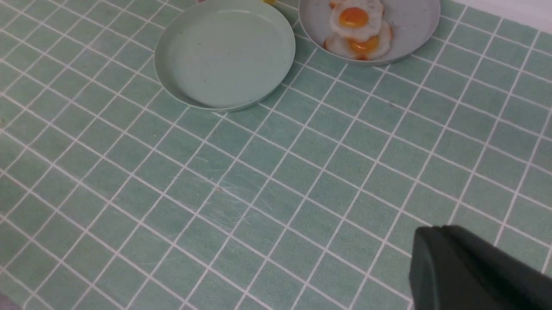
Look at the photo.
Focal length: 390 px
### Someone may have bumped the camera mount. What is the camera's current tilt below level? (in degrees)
62°.

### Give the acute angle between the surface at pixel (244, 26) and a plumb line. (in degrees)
86°.

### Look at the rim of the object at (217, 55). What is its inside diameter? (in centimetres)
17.8 cm.

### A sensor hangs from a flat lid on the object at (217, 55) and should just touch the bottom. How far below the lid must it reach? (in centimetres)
1.4 cm.

